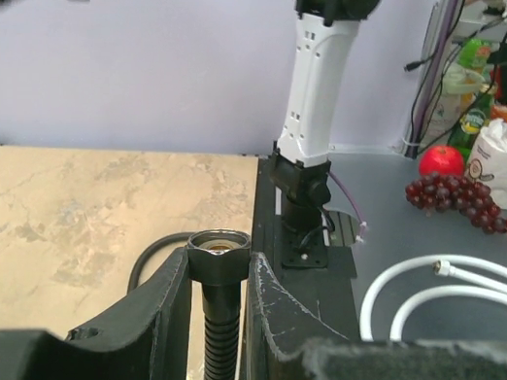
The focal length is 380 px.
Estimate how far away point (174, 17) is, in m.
0.75
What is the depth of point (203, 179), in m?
0.79
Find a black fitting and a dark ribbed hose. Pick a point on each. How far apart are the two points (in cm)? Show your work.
Black fitting: pixel (219, 253), depth: about 12.7 cm
Dark ribbed hose: pixel (219, 337), depth: about 14.0 cm
Gap across the image: about 3.3 cm
Depth gap = 14.0 - 12.7 = 1.3 cm
Total distance = sqrt(gap across the image^2 + depth gap^2) = sqrt(3.3^2 + 1.3^2) = 3.5 cm
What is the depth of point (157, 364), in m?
0.08
